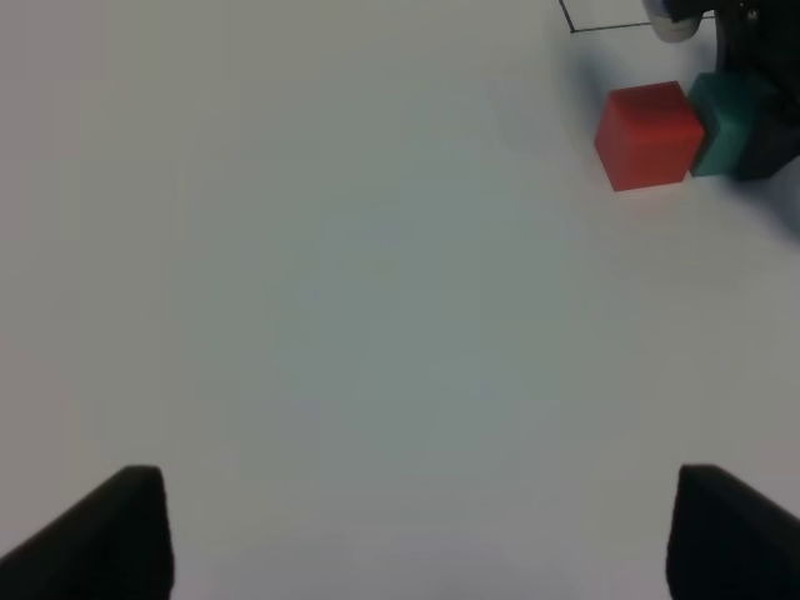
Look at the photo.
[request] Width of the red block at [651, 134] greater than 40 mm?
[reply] Yes.
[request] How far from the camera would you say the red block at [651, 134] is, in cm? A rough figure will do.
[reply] Roughly 39 cm from the viewpoint.
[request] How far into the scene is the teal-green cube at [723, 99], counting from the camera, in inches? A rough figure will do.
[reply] About 15 in.
